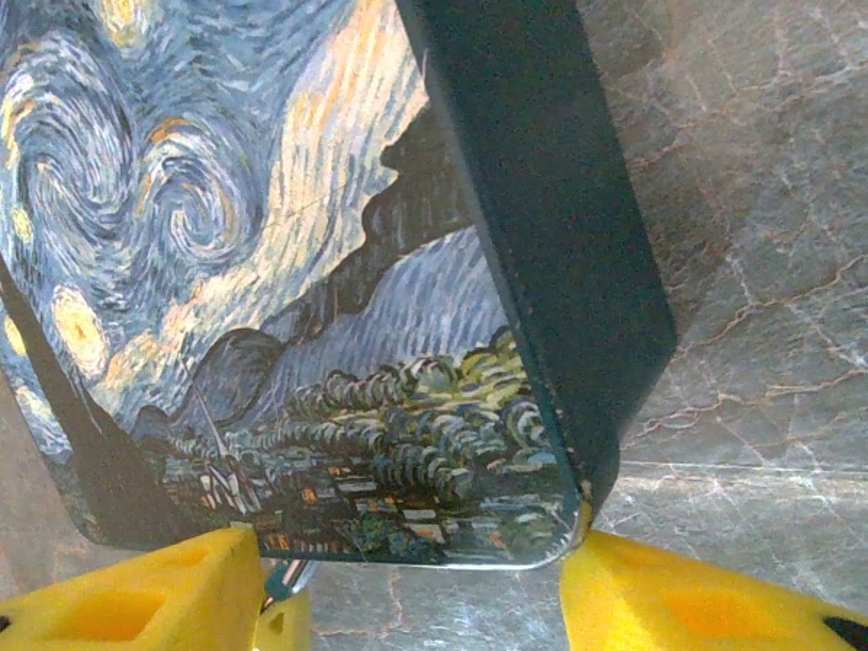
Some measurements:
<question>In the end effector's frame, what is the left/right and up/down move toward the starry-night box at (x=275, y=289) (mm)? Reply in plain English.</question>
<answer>The sideways and vertical offset from the gripper's axis to the starry-night box at (x=275, y=289) is 22 mm left and 40 mm up.</answer>
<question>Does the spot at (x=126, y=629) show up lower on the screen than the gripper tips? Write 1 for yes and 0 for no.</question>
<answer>1.</answer>
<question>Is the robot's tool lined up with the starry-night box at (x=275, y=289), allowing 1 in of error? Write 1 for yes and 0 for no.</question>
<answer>0</answer>
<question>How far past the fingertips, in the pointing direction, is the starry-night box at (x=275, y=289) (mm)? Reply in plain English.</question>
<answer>Moving straight along its axis, the tool tip reaches the level of the starry-night box at (x=275, y=289) after 17 mm.</answer>
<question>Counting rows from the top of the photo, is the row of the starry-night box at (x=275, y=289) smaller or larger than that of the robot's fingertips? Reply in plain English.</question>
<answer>The row number is smaller for the starry-night box at (x=275, y=289).</answer>
